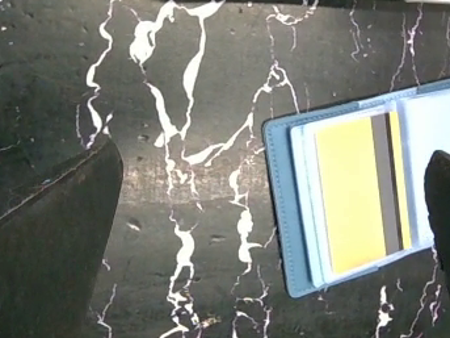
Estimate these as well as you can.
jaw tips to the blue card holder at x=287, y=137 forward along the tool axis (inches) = 3
